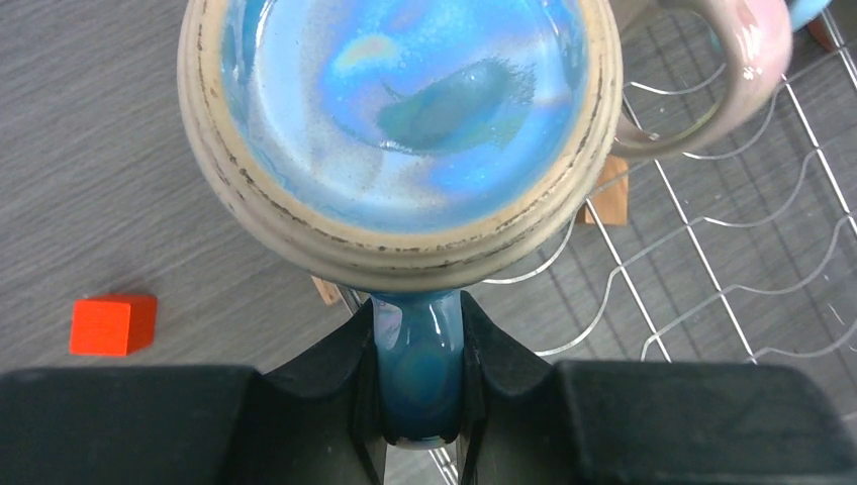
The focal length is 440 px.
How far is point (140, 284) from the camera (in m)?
0.23
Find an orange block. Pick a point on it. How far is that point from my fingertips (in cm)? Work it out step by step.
Where the fingertips would meet: at (421, 297), depth ~ 14.9 cm
Orange block: at (111, 317), depth ~ 20.3 cm
Forward = object depth - fingertip depth = 20.3 - 14.9 = 5.4 cm
Right of the fingertips ~ -14.7 cm
Down from the fingertips ~ 1.6 cm
Total distance = sqrt(forward**2 + right**2 + down**2) = sqrt(5.4**2 + (-14.7)**2 + 1.6**2) = 15.7 cm
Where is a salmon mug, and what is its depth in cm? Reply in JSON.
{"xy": [405, 125], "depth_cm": 8.0}
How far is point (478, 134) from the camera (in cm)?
8.0
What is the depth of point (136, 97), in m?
0.23
